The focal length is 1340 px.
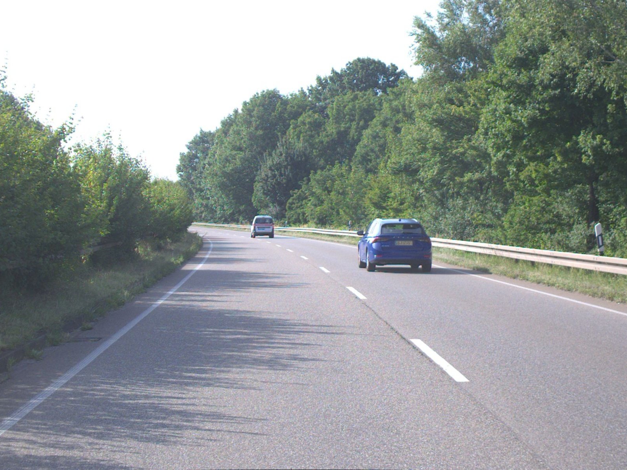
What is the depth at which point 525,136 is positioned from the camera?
39.0 meters

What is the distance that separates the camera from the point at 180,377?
495 inches

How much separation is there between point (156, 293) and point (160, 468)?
17.7 metres

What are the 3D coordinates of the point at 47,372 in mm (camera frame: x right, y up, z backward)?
(-2572, -1325, -12950)

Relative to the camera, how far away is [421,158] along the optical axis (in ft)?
219

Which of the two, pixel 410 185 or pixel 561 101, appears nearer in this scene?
pixel 561 101

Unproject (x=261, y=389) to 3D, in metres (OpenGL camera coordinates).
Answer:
(-0.46, -1.34, -11.74)

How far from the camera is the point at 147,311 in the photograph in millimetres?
20942

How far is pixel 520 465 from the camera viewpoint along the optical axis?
8242 mm

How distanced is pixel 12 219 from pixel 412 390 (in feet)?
18.2

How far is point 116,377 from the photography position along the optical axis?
41.0 ft

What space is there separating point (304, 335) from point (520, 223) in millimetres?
32702

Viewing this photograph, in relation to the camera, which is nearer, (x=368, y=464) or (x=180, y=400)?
(x=368, y=464)

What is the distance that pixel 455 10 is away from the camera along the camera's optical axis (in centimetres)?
6069

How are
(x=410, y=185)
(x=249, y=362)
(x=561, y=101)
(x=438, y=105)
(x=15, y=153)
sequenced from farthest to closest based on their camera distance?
(x=410, y=185) > (x=438, y=105) > (x=561, y=101) > (x=15, y=153) > (x=249, y=362)

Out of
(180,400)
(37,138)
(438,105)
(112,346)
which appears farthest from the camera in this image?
(438,105)

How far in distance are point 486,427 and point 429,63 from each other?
50.0 metres

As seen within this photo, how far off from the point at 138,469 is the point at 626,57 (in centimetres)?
2986

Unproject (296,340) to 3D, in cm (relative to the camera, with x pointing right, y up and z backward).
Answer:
(-21, -128, -1639)

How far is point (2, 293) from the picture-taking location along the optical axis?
17.2 meters

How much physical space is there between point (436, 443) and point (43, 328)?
24.7 ft

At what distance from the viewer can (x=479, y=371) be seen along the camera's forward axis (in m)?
13.3

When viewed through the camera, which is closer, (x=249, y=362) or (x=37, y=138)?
(x=249, y=362)
